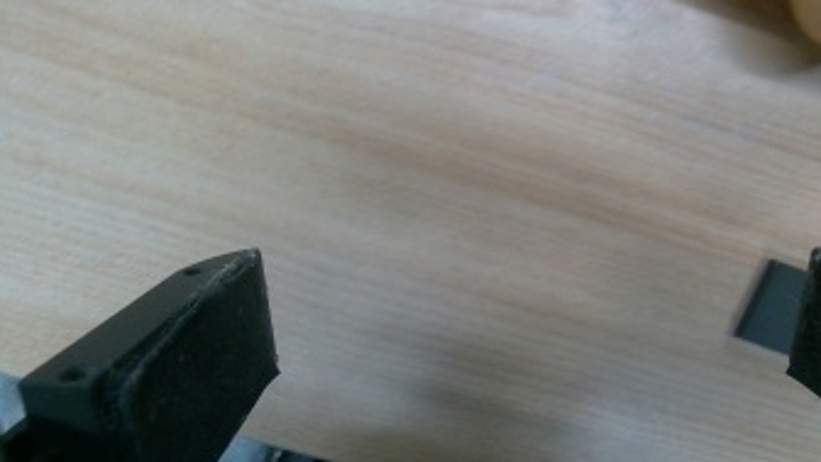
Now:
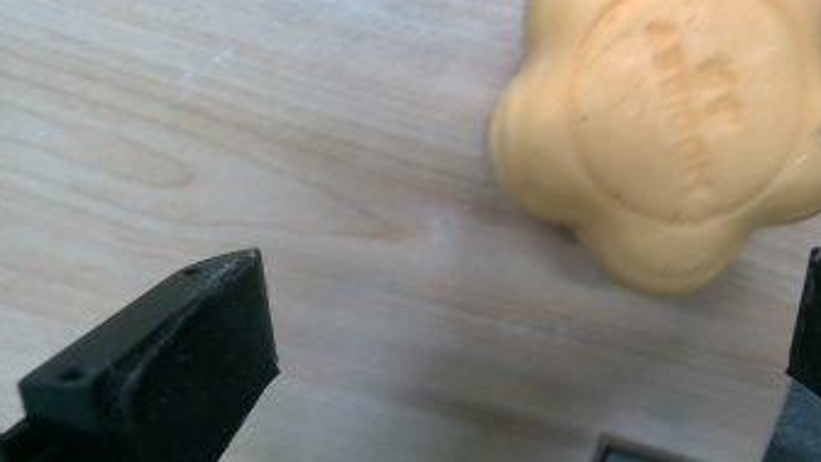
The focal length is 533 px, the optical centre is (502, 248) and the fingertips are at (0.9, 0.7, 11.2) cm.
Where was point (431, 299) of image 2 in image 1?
[600, 88]
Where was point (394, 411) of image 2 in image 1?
[548, 217]
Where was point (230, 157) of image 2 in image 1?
out of view
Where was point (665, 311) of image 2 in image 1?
out of view
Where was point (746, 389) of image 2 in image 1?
out of view
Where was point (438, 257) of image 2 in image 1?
[616, 39]
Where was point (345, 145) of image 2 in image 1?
out of view
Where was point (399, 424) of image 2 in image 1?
[551, 231]
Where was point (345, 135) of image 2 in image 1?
out of view
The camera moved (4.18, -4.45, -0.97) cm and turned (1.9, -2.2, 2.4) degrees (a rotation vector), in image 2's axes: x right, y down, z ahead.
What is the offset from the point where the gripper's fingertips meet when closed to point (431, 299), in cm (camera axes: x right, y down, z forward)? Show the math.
In image 1: (600, 88)
Lens distortion: small
Corrected for the turn = (600, 88) rotated by (-1.9, 2.2, -2.4) degrees = (614, 102)
Disparity in y = 102 − 299 = -197 px
Pixels from centre = 102 − 248 = -146 px
Depth = (focal length × move down − pixels from centre × move ahead) / disparity = (533 × (-4.45) − (-146) × (-0.97)) / (-197) = (-2371.85 − 141.62) / (-197) = -2513.47 / (-197) = 12.8 cm
Right of the camera = (x − centre x) × depth / focal length = (431 − 502) × 12.8 / 533 = -1.7 cm
Down from the camera = (y − centre y) × depth / focal length = (299 − 248) × 12.8 / 533 = 1.2 cm
From the fingertips = (right, down, depth) − fingertips = (-1.7, 1.2, 12.8) − (0.9, 0.7, 11.2) = (-2.6, 0.5, 1.6) cm
Between the fingers? maybe
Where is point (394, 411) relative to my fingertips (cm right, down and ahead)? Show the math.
In image 1: (548, 217)
Lens distortion: small
Corrected for the turn = (548, 217) rotated by (-1.9, 2.2, -2.4) degrees = (568, 232)
Disparity in y = 232 − 411 = -179 px
Pixels from centre = 232 − 248 = -16 px
Depth = (focal length × move down − pixels from centre × move ahead) / disparity = (533 × (-4.45) − (-16) × (-0.97)) / (-179) = (-2371.85 − 15.52) / (-179) = -2387.37 / (-179) = 13.3 cm
Right of the camera = (x − centre x) × depth / focal length = (394 − 502) × 13.3 / 533 = -2.7 cm
Down from the camera = (y − centre y) × depth / focal length = (411 − 248) × 13.3 / 533 = 4.1 cm
From the fingertips = (right, down, depth) − fingertips = (-2.7, 4.1, 13.3) − (0.9, 0.7, 11.2) = (-3.6, 3.4, 2.1) cm
Between the fingers? no
